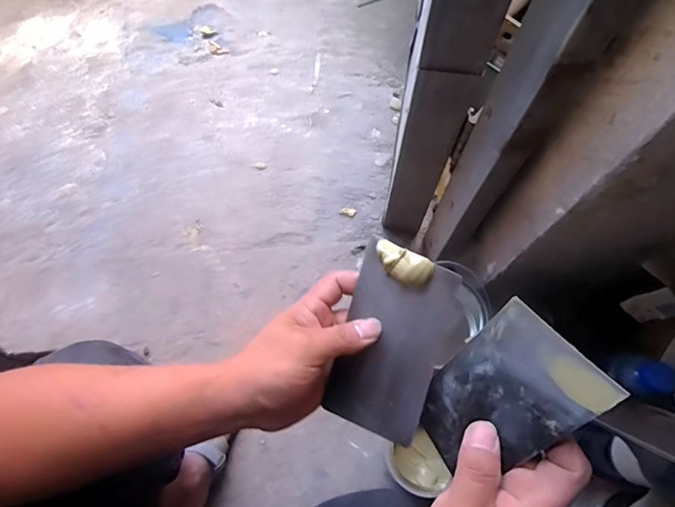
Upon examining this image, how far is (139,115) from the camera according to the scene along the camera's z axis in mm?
1166

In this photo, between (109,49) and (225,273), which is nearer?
(225,273)

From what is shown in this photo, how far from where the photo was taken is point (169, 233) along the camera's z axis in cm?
94.2

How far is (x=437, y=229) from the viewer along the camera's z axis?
79.7 centimetres

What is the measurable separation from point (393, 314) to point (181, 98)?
1135 mm

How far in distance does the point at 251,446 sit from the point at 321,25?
1.268 m

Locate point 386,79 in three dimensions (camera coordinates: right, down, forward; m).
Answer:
(0.146, -0.513, 1.255)

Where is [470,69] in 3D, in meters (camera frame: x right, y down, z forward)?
(0.152, -0.209, 0.483)

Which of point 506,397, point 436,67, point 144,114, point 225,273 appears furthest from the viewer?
point 144,114

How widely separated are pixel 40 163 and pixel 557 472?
126.2 cm

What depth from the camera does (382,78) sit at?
125.8cm

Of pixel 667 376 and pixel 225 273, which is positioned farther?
pixel 225 273

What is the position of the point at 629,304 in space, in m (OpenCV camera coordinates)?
(0.450, 0.078, 0.654)

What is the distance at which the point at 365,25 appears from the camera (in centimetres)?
139.6

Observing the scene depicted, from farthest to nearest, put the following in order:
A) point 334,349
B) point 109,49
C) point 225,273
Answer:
point 109,49 → point 225,273 → point 334,349

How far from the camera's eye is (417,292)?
31.3 cm

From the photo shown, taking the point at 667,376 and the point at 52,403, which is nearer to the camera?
the point at 52,403

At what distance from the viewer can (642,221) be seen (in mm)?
502

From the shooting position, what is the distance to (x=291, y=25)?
139.3 centimetres

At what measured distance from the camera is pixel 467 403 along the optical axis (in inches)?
11.25

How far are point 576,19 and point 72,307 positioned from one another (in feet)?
3.123

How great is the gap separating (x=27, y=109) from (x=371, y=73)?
98.6cm

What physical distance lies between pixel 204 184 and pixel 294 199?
223 mm
